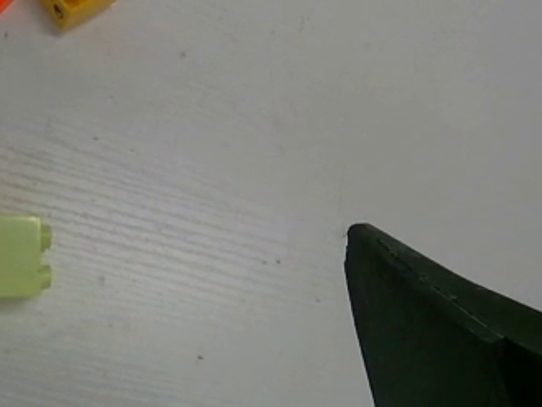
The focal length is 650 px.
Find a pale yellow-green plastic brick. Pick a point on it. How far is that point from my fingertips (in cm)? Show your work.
Where the fingertips would meet: pixel (156, 240), depth ~ 14.9 cm
Pale yellow-green plastic brick: pixel (20, 256), depth ~ 25.1 cm
Ahead = object depth - fingertip depth = 25.1 - 14.9 = 10.2 cm
Right of the fingertips ~ -5.6 cm
Down from the fingertips ~ 1.9 cm
Distance = sqrt(ahead**2 + right**2 + down**2) = sqrt(10.2**2 + (-5.6)**2 + 1.9**2) = 11.8 cm
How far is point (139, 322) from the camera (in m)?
0.29
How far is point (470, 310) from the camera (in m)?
0.09
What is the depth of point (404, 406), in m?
0.11
